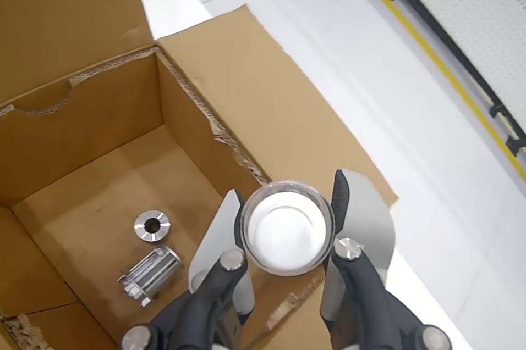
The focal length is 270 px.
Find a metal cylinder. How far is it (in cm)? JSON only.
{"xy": [160, 264], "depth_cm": 31.9}
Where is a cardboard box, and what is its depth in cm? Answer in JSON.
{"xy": [84, 125], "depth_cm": 29.4}
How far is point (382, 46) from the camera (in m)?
1.67
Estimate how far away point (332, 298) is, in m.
0.09
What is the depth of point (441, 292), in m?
1.32
